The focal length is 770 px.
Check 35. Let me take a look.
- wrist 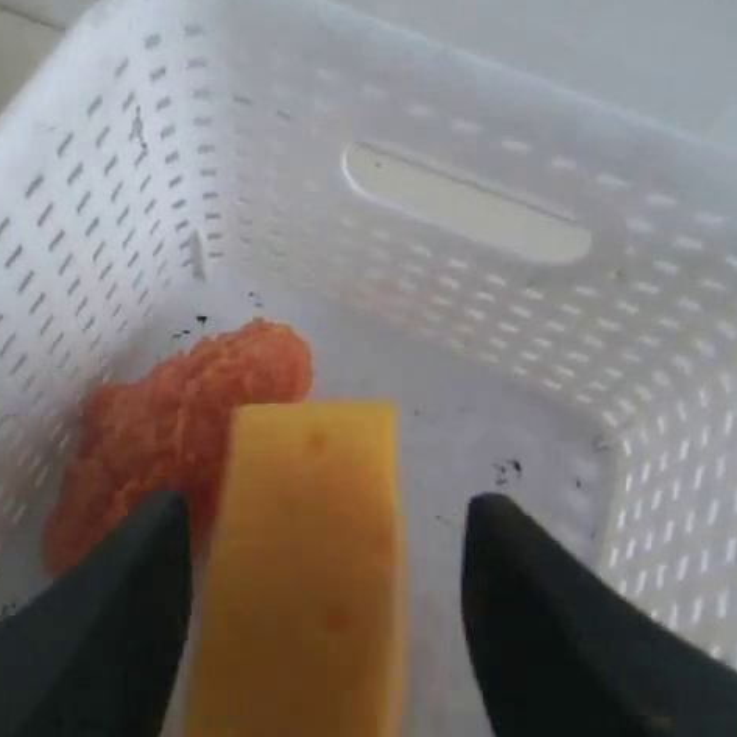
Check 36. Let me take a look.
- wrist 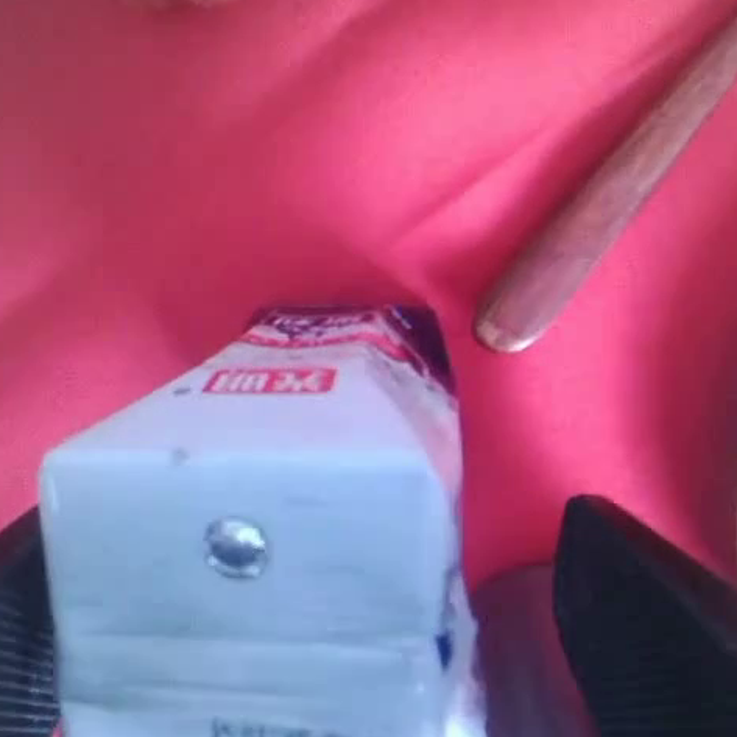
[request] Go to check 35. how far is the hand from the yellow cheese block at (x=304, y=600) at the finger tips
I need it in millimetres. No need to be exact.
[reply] 9 mm.
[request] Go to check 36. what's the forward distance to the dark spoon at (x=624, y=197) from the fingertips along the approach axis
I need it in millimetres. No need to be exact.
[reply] 61 mm.
